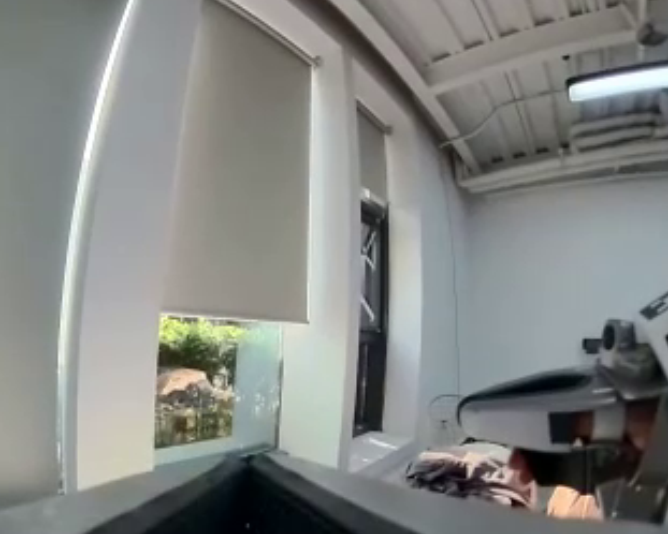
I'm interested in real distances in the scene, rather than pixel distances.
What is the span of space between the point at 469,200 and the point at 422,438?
253.0 cm

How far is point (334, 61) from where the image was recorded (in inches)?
66.11

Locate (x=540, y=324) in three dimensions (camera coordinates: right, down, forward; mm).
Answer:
(1967, 500, 2949)

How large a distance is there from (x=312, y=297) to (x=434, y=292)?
1160 mm

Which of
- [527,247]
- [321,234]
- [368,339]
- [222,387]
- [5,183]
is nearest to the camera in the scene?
[5,183]

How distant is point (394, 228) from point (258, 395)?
1.451 meters

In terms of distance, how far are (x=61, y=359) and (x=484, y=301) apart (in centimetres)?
347.6

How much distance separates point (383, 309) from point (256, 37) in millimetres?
1768

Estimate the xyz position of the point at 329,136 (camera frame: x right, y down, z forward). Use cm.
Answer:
(-0.5, -65.4, 160.4)

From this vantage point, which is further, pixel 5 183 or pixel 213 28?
pixel 213 28

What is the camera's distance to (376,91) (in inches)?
80.39

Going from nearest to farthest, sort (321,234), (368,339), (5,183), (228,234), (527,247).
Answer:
(5,183) → (228,234) → (321,234) → (368,339) → (527,247)

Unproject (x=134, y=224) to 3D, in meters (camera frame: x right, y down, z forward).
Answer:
(-0.486, -0.118, 0.702)

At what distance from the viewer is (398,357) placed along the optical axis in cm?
211.2

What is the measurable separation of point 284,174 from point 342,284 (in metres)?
0.557

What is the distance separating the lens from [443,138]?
2953 mm

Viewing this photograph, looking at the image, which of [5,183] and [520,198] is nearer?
[5,183]

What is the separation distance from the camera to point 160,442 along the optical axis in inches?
39.92

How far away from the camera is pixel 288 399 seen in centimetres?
147.3

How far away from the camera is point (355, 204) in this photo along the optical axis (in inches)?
60.00

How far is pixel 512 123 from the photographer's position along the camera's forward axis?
2.824 m

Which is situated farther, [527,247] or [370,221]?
[527,247]

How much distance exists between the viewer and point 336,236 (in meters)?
1.482
